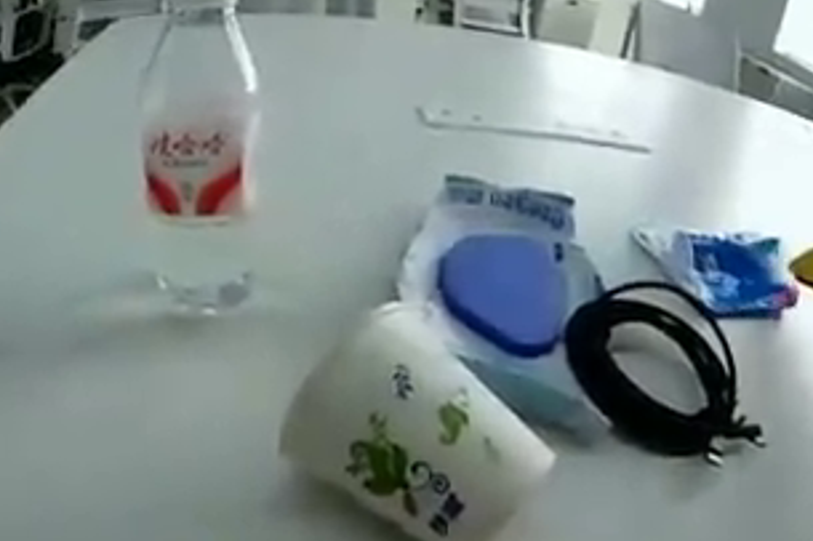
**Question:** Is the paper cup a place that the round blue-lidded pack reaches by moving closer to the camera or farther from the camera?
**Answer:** closer

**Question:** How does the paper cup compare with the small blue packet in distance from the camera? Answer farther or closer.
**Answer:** closer

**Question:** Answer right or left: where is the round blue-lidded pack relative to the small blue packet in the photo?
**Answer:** left

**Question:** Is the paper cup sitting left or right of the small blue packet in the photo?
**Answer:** left

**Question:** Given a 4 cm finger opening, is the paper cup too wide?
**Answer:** Yep

